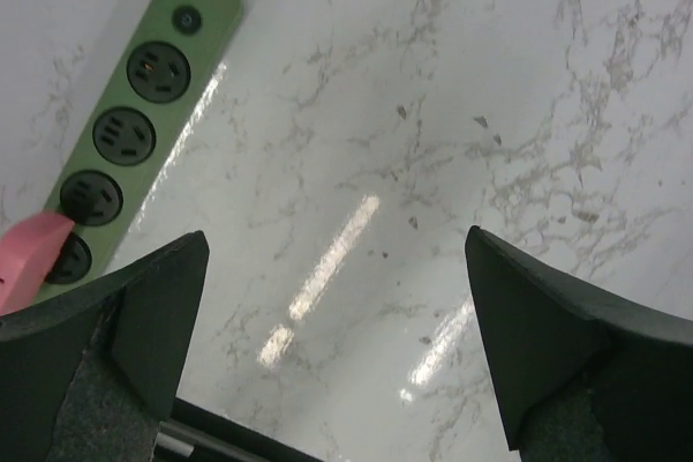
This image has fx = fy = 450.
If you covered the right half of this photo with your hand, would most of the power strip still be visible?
Yes

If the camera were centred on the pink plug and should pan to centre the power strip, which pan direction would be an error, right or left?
Left

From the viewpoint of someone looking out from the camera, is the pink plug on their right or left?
Left

